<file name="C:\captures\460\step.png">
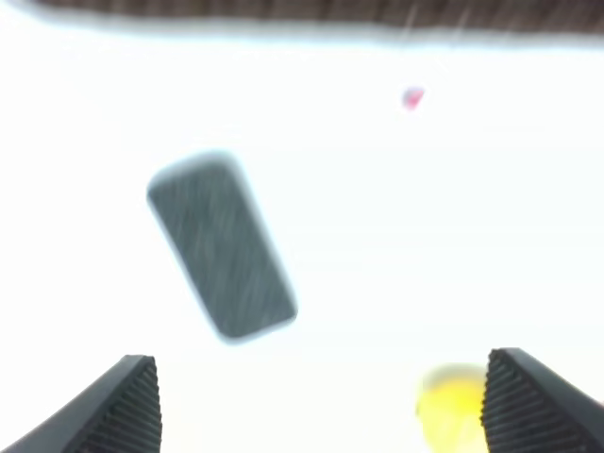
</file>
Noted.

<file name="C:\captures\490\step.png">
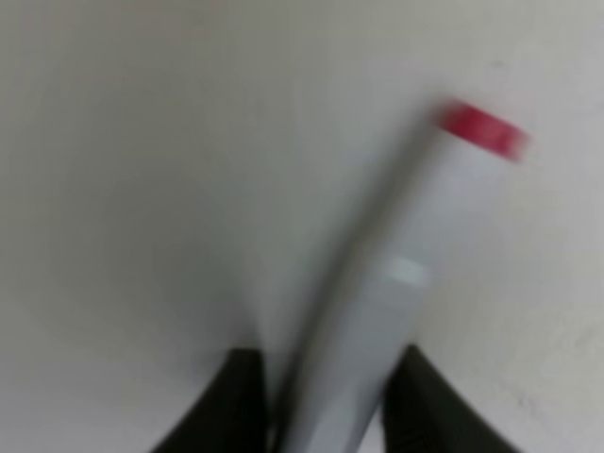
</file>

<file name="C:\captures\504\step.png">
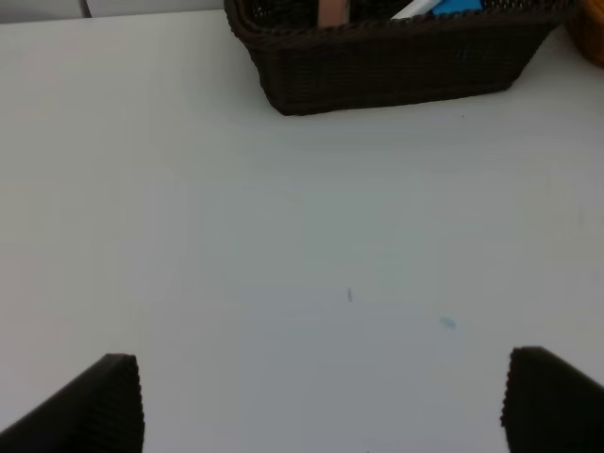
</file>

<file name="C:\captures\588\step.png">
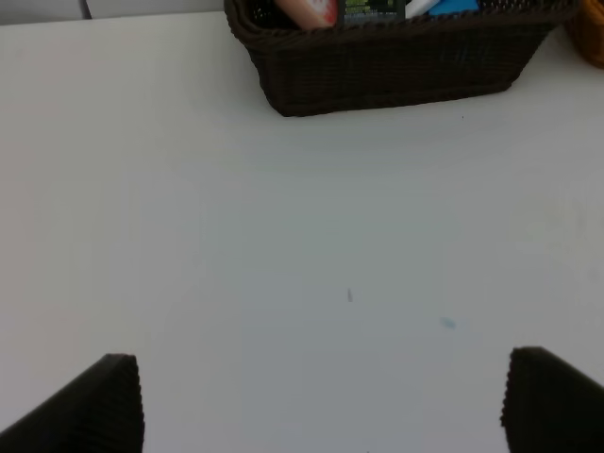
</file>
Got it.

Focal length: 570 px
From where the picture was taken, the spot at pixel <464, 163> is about 18.4 inches away.
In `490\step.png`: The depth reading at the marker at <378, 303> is 4.5 inches.
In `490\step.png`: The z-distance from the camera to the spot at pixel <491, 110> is 4.3 inches.
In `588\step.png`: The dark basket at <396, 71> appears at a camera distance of 17.0 inches.
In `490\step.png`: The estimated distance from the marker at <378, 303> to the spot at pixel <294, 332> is 0.7 inches.
